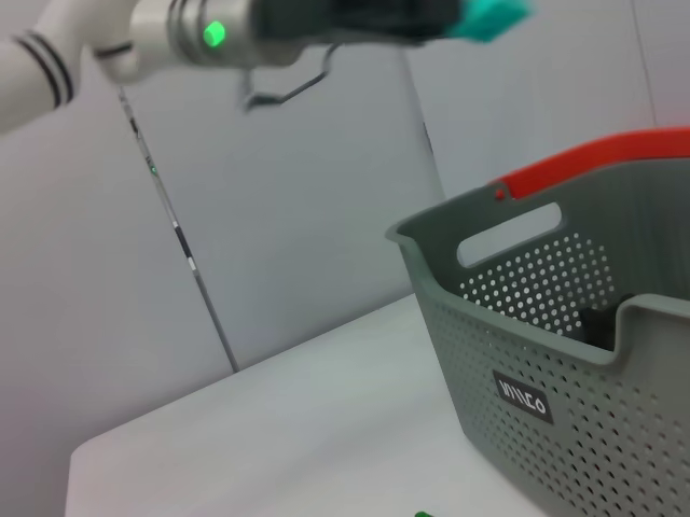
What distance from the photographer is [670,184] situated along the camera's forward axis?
55.3cm

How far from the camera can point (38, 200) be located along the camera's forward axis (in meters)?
0.81

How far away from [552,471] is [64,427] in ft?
2.27

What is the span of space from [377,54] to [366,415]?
499 mm

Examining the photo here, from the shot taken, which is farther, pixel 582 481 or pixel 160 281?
pixel 160 281

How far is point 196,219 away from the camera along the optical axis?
0.87m

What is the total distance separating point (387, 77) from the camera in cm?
91.1

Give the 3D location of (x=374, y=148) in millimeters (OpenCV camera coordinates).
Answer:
(33, -160, 925)

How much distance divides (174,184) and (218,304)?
17.3 cm

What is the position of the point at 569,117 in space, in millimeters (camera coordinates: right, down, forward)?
(221, -145, 667)

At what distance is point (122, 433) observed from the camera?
0.83m

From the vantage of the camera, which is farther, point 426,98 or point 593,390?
point 426,98

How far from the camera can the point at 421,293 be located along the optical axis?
502 mm

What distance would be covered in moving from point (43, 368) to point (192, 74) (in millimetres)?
424

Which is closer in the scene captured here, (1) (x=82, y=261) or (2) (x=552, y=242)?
(2) (x=552, y=242)

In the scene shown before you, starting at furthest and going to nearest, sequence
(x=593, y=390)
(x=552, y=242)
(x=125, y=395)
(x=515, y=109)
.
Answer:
(x=125, y=395), (x=515, y=109), (x=552, y=242), (x=593, y=390)

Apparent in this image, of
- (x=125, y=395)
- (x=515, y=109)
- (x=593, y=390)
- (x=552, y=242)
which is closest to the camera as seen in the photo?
(x=593, y=390)

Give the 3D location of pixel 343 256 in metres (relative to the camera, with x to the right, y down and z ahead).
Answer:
(-0.012, -0.005, 0.942)

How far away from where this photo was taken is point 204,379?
2.998 ft

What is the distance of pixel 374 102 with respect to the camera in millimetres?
913

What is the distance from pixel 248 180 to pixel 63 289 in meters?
0.27

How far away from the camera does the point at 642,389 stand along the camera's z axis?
29.6 cm

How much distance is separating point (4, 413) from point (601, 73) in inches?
31.67
